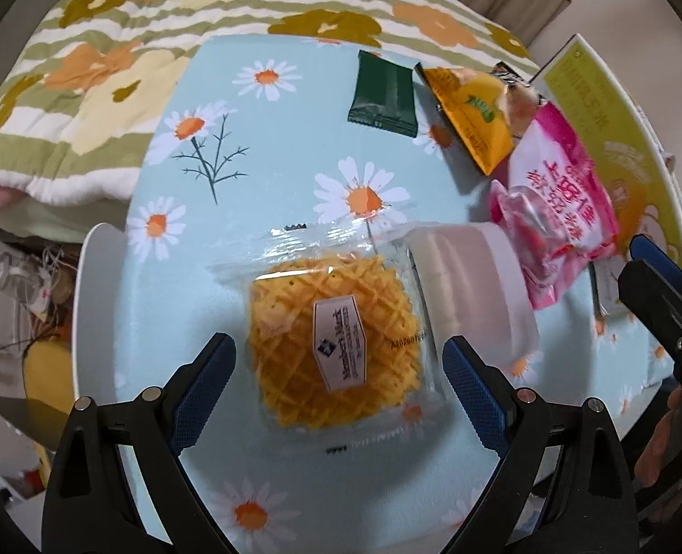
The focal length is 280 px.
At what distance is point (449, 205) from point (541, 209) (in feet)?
0.220

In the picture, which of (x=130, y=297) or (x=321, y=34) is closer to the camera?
(x=130, y=297)

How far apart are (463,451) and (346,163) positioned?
20.7cm

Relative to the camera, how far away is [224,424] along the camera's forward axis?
12.3cm

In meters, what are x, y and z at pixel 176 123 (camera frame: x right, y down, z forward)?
(-0.118, -0.107, 0.150)

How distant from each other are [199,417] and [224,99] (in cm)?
20.1

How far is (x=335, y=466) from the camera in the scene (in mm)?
129

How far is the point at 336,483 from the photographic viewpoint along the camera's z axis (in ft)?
0.415

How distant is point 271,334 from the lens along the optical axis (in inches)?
4.66

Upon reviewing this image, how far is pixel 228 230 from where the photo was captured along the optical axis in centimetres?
14.5

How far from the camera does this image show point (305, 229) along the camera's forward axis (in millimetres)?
155

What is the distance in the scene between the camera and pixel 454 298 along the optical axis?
13.6cm

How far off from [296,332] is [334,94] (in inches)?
6.95

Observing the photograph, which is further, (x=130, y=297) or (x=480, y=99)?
(x=480, y=99)

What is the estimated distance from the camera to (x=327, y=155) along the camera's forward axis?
0.552 ft

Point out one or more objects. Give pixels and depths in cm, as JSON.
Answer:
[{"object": "yellow waffle", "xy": [336, 342], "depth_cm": 11.8}, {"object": "orange packet", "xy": [471, 112], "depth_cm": 16.0}, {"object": "daisy tablecloth", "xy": [259, 135], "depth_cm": 16.1}]

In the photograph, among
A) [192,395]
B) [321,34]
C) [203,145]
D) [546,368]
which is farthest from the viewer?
[321,34]

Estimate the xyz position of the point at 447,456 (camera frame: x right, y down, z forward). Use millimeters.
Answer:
(68, 116, 142)
